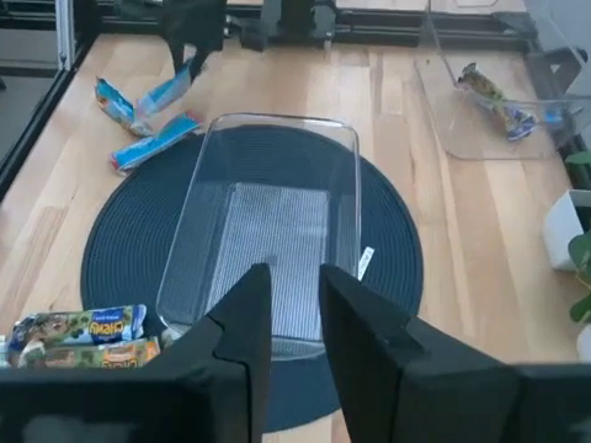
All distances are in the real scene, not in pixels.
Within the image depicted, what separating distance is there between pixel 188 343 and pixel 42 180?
543 millimetres

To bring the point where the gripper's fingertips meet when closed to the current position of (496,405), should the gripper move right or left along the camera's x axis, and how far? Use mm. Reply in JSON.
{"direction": "right", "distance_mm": 20}

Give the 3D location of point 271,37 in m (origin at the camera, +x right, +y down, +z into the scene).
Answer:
(-0.041, -0.307, 0.658)

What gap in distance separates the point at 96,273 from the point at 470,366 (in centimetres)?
44.3

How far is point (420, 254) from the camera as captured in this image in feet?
1.512

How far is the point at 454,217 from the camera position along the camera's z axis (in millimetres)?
491

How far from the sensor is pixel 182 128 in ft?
1.716

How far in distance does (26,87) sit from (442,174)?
1.992m

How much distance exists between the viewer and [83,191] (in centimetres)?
48.9

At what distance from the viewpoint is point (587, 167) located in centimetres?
52.2

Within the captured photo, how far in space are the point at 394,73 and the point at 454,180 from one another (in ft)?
0.710

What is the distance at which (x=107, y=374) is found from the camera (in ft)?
0.109

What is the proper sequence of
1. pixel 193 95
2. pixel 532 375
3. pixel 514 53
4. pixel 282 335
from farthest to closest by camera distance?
pixel 514 53 → pixel 193 95 → pixel 282 335 → pixel 532 375

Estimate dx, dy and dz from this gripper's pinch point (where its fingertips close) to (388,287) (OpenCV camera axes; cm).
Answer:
(9.8, 5.3, 32.7)

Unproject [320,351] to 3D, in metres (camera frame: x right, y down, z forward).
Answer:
(0.024, 0.127, 0.395)

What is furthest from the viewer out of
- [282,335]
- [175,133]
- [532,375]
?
[175,133]

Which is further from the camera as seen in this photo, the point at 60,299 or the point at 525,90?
the point at 525,90

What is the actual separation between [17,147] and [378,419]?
0.616 m

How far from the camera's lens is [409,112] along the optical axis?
0.586 metres

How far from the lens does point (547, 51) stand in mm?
634

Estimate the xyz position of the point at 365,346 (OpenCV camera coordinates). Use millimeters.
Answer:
(13, 23, 76)

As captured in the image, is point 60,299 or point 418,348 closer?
point 418,348

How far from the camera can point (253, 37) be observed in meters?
0.644

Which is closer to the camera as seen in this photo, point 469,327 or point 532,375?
point 532,375

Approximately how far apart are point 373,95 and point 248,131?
0.200 m

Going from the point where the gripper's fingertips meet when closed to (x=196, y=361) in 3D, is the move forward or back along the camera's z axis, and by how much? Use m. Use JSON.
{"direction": "back", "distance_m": 0.053}

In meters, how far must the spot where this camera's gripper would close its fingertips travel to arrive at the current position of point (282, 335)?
0.308
